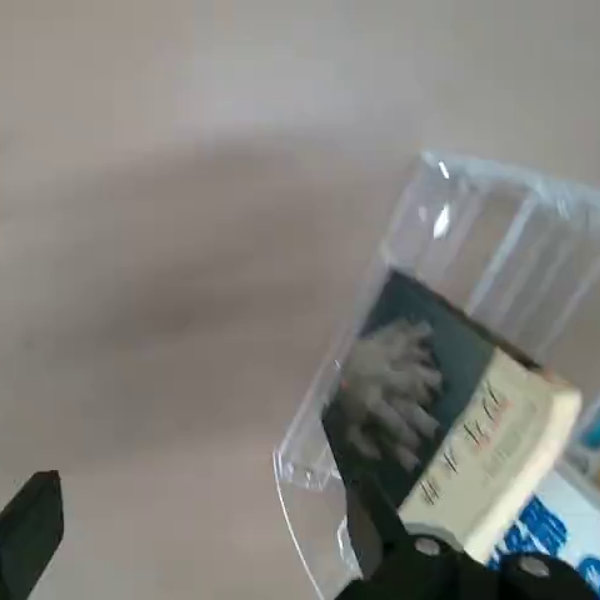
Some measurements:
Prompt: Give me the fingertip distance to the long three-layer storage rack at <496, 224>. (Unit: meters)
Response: 0.355 m

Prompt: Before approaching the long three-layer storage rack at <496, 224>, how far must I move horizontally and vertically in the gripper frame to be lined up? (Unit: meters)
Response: right: 0.226 m and up: 0.090 m

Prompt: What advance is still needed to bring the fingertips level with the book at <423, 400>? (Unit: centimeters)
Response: 16.3 cm

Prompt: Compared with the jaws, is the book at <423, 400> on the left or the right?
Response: right

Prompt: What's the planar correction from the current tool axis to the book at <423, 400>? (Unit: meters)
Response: right: 0.133 m and down: 0.030 m

